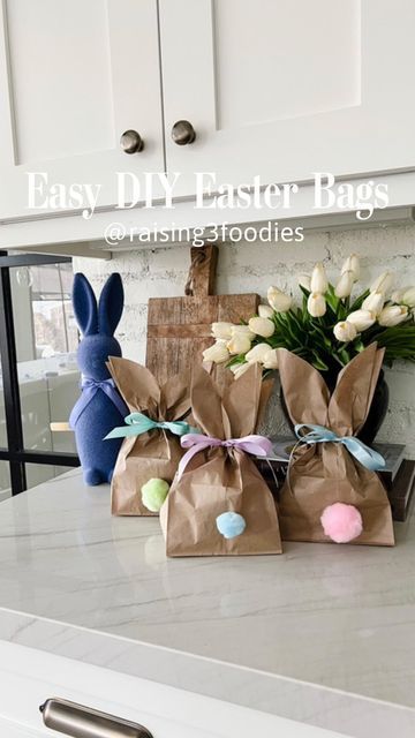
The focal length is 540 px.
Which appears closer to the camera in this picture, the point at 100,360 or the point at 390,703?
the point at 390,703

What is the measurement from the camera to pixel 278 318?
1.00 meters

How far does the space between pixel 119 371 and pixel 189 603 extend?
39 cm

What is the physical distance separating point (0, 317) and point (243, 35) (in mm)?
1144

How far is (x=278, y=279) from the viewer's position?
3.75 ft

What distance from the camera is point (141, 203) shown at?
0.88 metres

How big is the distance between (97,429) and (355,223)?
0.63m

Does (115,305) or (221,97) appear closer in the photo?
(221,97)

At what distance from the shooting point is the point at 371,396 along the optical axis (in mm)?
759

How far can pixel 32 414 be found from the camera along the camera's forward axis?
1.76 metres

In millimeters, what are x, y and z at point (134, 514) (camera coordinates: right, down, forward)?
(-122, 242, 896)

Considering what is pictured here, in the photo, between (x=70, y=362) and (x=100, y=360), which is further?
(x=70, y=362)

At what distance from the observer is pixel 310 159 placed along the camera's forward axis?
75cm

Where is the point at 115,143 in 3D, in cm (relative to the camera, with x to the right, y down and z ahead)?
(-15, -36, 87)

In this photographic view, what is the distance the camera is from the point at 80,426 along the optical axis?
1.05 meters

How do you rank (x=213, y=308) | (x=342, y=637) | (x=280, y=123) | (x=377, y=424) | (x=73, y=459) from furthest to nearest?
1. (x=73, y=459)
2. (x=213, y=308)
3. (x=377, y=424)
4. (x=280, y=123)
5. (x=342, y=637)

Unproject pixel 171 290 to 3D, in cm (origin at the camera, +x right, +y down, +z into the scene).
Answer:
(-8, -18, 125)

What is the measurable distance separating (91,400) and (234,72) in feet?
2.03

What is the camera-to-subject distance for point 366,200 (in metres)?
0.76

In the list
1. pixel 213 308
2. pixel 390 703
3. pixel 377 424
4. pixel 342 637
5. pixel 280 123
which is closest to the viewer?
pixel 390 703

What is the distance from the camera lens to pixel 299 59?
29.1 inches

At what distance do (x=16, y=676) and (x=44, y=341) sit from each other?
1.19 meters

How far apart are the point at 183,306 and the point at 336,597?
0.72m
